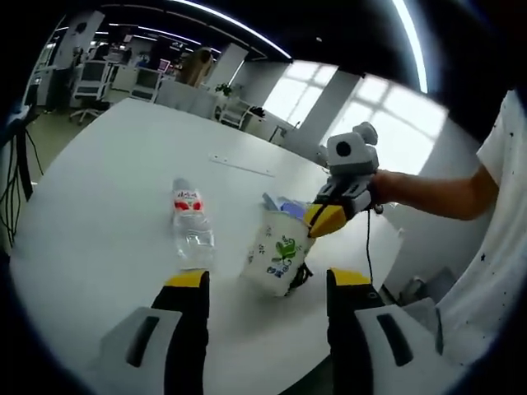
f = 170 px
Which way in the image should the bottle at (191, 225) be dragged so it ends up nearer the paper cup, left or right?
right
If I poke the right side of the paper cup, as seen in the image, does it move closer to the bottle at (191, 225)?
yes
